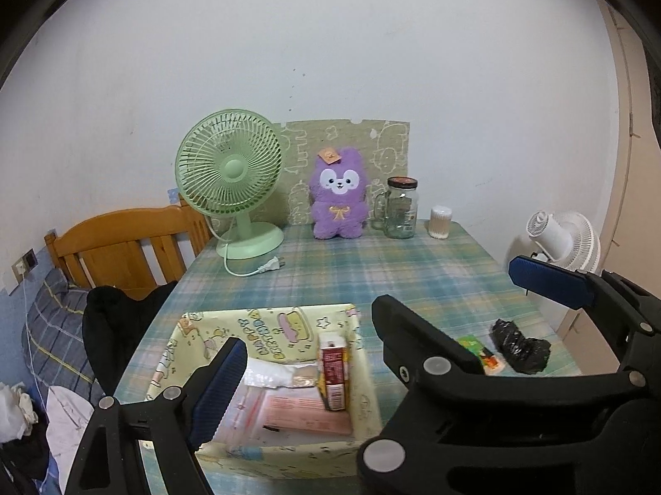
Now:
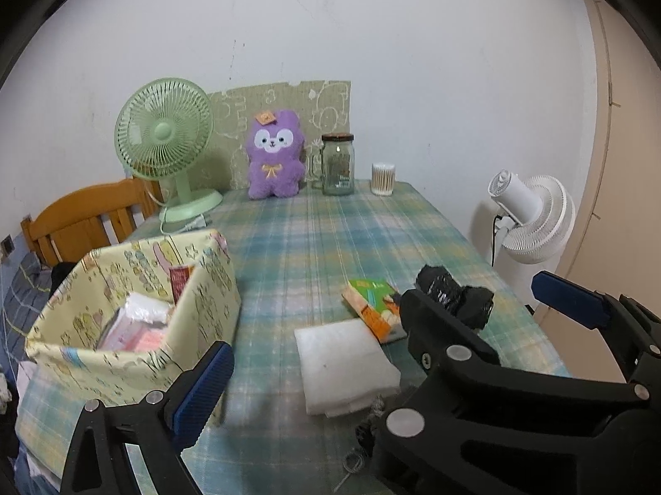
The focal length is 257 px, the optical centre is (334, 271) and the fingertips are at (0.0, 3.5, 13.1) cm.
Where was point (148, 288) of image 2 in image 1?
[262, 352]
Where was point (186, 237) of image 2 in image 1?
[317, 308]
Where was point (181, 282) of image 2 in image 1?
[334, 361]
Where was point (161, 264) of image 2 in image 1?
[285, 333]
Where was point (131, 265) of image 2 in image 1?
[246, 332]
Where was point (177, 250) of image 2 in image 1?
[307, 321]
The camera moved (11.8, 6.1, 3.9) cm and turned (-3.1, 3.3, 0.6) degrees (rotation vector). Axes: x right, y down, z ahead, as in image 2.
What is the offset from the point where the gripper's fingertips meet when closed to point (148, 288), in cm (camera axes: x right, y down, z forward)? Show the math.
Same point in image 1: (262, 352)
Lens distortion: too large to triangulate
Depth ≈ 24.4 cm
Right of the camera ≈ -22.0 cm
Down from the camera ≈ 2.1 cm
Offset = (right, down, depth) − fingertips = (-22.0, 2.1, 24.4) − (0.0, 3.5, 13.1) = (-22.0, -1.4, 11.3) cm
Would the fingertips close on that exact spot? no
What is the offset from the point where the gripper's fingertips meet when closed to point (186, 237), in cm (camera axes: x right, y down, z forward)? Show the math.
Same point in image 1: (317, 308)
Lens distortion: too large to triangulate
Depth ≈ 22.5 cm
Right of the camera ≈ -14.9 cm
Down from the camera ≈ -3.4 cm
Offset = (right, down, depth) − fingertips = (-14.9, -3.4, 22.5) − (0.0, 3.5, 13.1) = (-14.9, -6.9, 9.4) cm
Would the fingertips close on that exact spot? no
